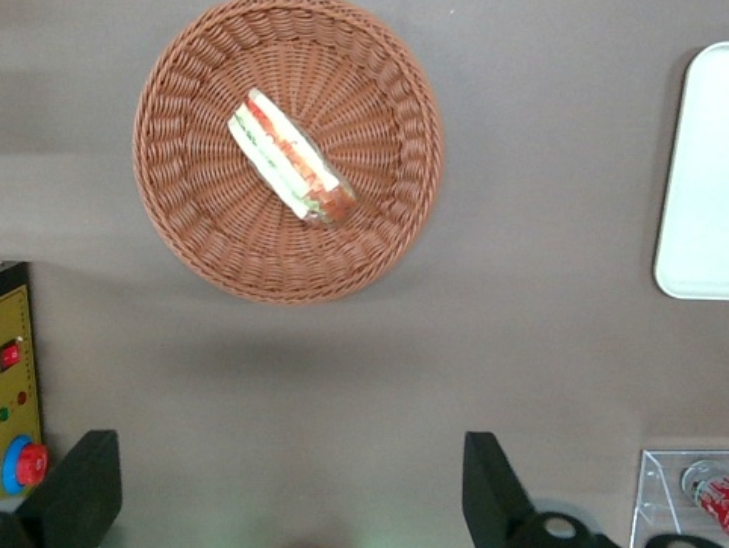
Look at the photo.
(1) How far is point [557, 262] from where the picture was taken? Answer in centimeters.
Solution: Close to 64.7 centimeters.
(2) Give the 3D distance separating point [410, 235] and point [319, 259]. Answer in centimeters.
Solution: approx 10.1 centimeters
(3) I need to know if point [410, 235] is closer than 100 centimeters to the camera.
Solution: Yes
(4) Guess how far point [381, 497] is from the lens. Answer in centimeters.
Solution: I'd estimate 70.7 centimeters.
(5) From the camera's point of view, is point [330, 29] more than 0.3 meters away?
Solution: Yes
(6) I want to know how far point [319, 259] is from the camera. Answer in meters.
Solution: About 0.613 meters.
